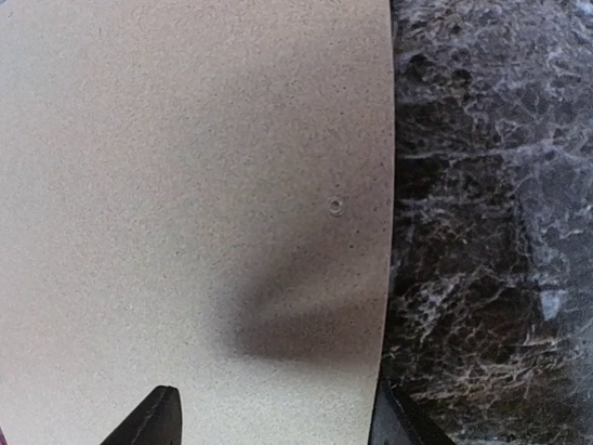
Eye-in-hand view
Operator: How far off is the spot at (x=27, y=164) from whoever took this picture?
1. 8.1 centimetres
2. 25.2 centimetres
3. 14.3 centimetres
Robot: 3.
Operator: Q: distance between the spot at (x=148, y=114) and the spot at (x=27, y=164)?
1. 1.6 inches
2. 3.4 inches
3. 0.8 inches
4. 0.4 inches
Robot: 2.
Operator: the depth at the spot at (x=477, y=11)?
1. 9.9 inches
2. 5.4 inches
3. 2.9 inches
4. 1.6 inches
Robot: 3.
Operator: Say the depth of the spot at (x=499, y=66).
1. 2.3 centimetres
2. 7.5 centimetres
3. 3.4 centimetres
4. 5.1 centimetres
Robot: 2.
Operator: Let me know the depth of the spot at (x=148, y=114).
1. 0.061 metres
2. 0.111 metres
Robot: 2.
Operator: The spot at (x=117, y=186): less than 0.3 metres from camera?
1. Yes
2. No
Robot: 1.
